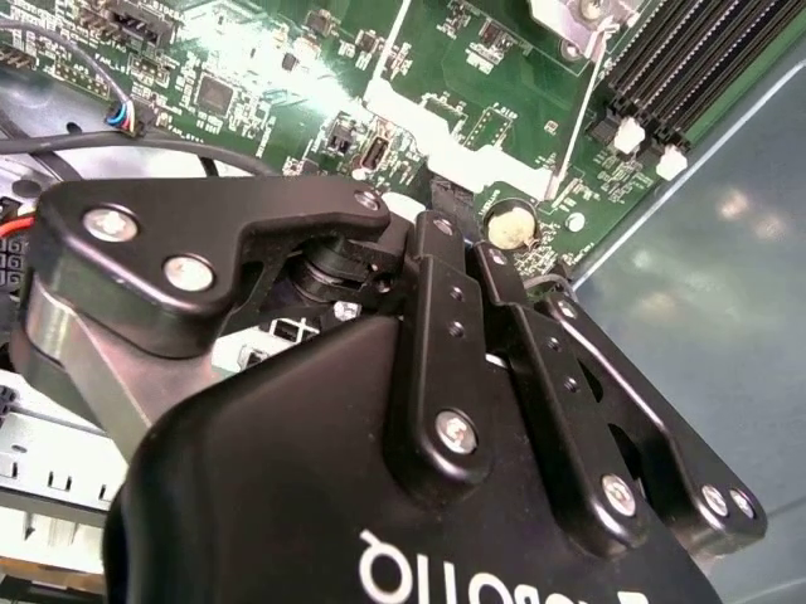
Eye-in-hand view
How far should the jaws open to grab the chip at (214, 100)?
1.2 cm
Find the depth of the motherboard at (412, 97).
17.6 cm
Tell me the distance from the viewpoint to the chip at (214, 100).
17.7 cm
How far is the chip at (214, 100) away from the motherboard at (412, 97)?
7.0 cm
